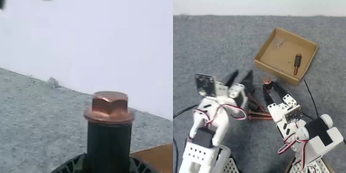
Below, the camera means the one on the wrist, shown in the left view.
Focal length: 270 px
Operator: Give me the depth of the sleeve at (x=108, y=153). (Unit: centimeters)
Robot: 11.2 cm
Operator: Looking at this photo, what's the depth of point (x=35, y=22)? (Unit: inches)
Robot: 24.0 in
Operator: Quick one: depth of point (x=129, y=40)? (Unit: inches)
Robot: 19.6 in
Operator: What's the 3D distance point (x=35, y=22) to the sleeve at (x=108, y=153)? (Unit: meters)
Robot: 0.538 m
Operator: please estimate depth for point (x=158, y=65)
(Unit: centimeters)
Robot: 47.9 cm
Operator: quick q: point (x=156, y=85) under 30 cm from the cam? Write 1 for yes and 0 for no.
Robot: 0
